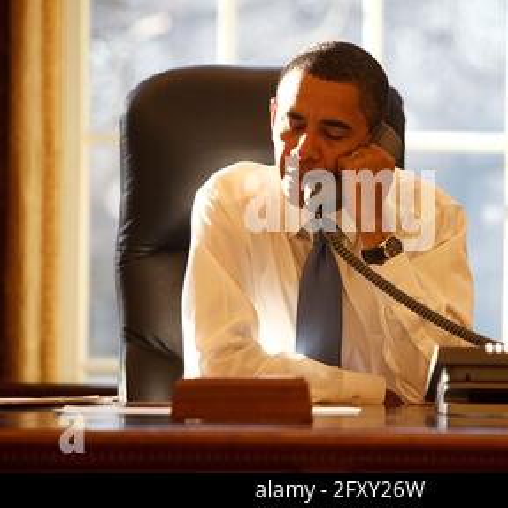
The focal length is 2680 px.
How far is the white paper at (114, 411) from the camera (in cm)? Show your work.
Edge pixels: (61, 408), (171, 411)
Real size ~ 14.1 cm
Apparent size = sqrt((171 - 61)**2 + (411 - 408)**2) = 110 px
Distance = focal length * real size / apparent size = 2680 * 14.1 / 110 = 343.5 cm
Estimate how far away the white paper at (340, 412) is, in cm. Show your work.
Edge pixels: (311, 411), (362, 411)
Real size ~ 6.6 cm
Apparent size = 362 - 311 = 51 px
Distance = focal length * real size / apparent size = 2680 * 6.6 / 51 = 346.8 cm
